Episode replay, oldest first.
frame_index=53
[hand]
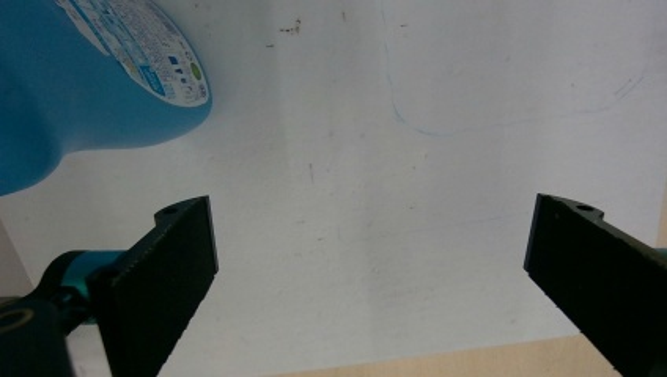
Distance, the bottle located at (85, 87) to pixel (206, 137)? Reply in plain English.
The distance separating the bottle located at (85, 87) and pixel (206, 137) is roughly 12.5 cm.
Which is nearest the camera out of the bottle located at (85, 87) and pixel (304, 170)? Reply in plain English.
Of the bottle located at (85, 87) and pixel (304, 170), the camera is closer to the bottle located at (85, 87).
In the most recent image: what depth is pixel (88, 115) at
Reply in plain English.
The range from the camera to pixel (88, 115) is 12.0 cm.
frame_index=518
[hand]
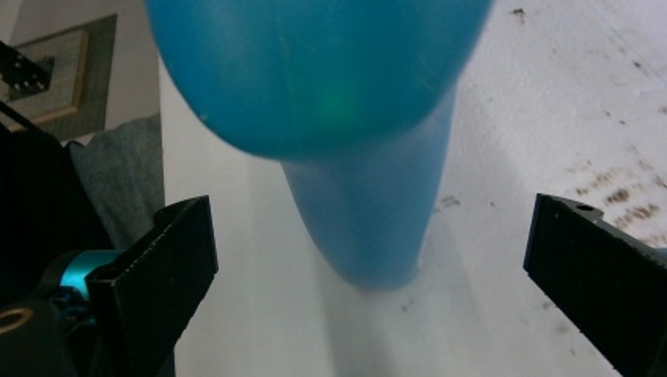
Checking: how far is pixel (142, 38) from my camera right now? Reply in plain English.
Relative to the camera, pixel (142, 38) sits at a depth of 133.9 cm.
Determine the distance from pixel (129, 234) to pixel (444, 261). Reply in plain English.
In the real scene, pixel (129, 234) and pixel (444, 261) are separated by 27.1 cm, point to point.
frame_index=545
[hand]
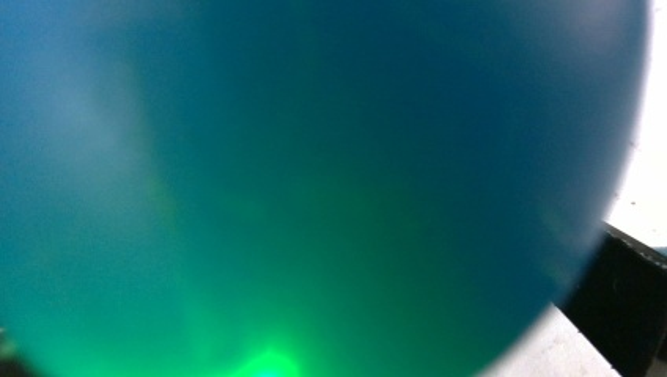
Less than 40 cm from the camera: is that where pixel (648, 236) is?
Yes
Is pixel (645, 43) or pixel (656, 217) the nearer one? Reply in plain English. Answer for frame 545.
Looking at pixel (645, 43) and pixel (656, 217), the camera sits closer to pixel (656, 217).
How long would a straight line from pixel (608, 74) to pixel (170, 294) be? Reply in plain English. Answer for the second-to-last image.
Straight-line distance, pixel (608, 74) to pixel (170, 294): 24.7 cm.
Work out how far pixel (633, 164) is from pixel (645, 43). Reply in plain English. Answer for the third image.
Pixel (645, 43) lies at a distance from pixel (633, 164) of about 11.1 cm.
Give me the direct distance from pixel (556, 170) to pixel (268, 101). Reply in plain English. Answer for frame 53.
The distance separating pixel (556, 170) and pixel (268, 101) is roughly 21.8 cm.
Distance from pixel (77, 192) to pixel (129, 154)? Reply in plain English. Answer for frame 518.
The straight-line distance between pixel (129, 154) and pixel (77, 192) is 5.4 cm.
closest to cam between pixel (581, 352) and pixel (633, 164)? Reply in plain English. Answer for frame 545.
Weighing pixel (581, 352) against pixel (633, 164) for camera distance, the nearer is pixel (581, 352).
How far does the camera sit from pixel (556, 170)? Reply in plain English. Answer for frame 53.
By my estimate, pixel (556, 170) is 25.6 cm from the camera.
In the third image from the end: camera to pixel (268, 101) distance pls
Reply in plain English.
The camera is separated from pixel (268, 101) by 23.5 cm.
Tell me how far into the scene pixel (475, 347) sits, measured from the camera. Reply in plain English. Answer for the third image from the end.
Relative to the camera, pixel (475, 347) sits at a depth of 30.4 cm.
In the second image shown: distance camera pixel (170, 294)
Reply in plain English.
Pixel (170, 294) lies at roughly 7.5 cm from the camera.
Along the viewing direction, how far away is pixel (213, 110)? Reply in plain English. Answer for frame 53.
The camera depth at pixel (213, 110) is 23.6 cm.
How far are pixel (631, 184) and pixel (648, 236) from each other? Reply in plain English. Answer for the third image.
Between pixel (631, 184) and pixel (648, 236), the distance is 3.0 cm.
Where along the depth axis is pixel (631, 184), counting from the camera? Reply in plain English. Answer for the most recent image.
The z-distance from the camera to pixel (631, 184) is 17.5 cm.
